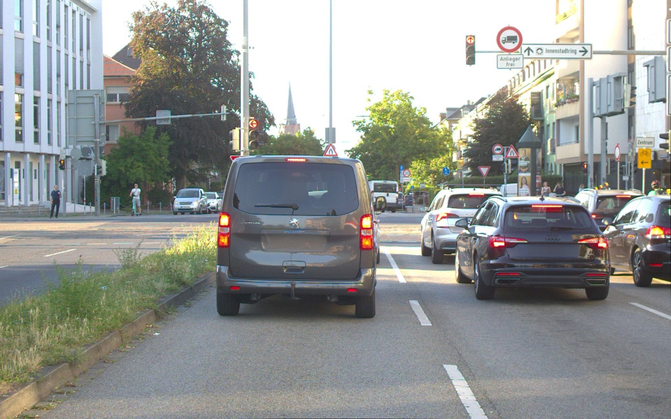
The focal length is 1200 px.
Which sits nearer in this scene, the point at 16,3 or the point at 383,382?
the point at 383,382

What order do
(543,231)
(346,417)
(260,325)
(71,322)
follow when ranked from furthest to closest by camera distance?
(543,231) → (260,325) → (71,322) → (346,417)

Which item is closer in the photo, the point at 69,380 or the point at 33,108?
the point at 69,380

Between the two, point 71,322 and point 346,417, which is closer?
point 346,417

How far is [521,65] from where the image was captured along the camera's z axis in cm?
3263

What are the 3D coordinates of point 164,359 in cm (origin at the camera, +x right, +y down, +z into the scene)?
(-150, 136, 1063)

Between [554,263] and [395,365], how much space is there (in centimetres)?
557

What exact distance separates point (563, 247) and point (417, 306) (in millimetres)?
2036

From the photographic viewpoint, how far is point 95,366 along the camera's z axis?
9.66m

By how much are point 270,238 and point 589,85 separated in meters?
66.8

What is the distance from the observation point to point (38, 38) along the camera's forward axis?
79.9 m

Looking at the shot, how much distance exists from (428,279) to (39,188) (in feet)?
208

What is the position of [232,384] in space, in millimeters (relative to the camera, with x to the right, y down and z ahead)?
(-781, 1386, 9325)

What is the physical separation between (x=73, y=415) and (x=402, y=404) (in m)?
2.33

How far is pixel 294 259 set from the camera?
1333 cm

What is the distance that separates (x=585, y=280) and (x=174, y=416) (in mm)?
8591

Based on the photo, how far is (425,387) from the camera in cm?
927

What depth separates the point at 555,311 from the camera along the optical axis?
49.9 feet

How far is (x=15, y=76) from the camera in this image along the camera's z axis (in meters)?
77.1

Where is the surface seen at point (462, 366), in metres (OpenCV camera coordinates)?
(1.14, 1.41, 10.52)

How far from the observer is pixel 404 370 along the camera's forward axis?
1025cm

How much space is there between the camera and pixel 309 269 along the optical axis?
43.7 feet

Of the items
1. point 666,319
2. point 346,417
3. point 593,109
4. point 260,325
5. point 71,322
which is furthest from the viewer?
point 593,109
